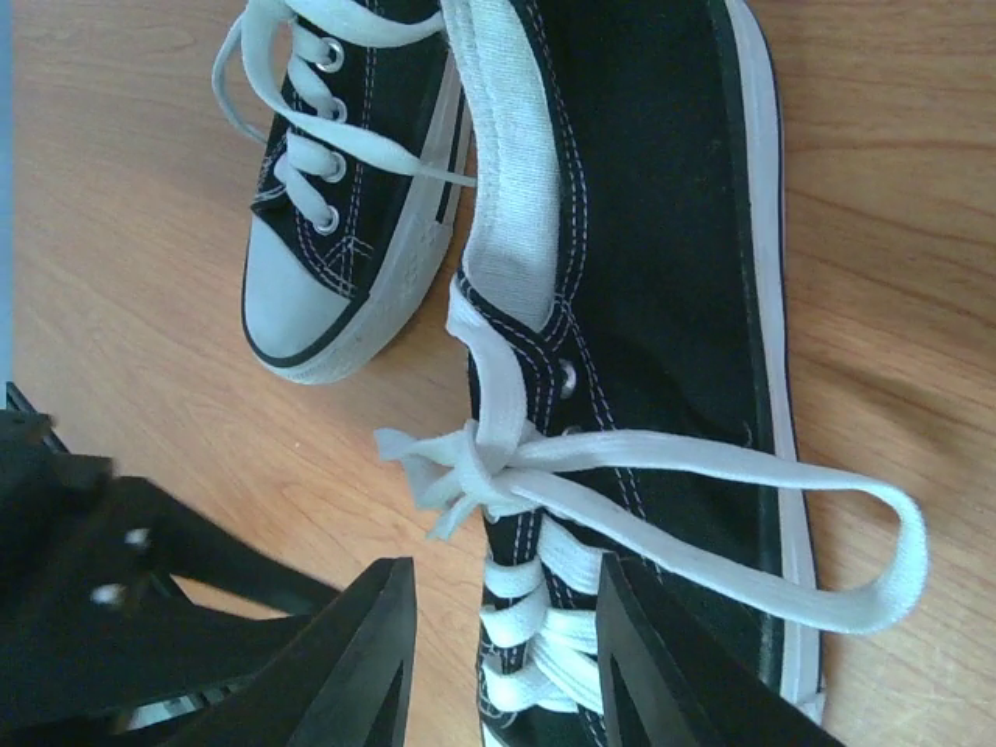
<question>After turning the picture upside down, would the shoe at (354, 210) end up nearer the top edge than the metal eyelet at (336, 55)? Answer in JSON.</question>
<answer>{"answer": "yes"}</answer>
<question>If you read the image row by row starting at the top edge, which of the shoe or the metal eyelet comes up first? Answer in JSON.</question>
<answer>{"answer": "the metal eyelet"}</answer>
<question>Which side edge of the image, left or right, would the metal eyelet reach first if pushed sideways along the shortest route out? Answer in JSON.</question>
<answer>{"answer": "left"}</answer>
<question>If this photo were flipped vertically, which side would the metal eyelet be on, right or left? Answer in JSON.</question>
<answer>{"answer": "left"}</answer>
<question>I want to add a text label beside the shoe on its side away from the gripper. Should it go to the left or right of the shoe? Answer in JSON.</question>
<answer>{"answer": "left"}</answer>
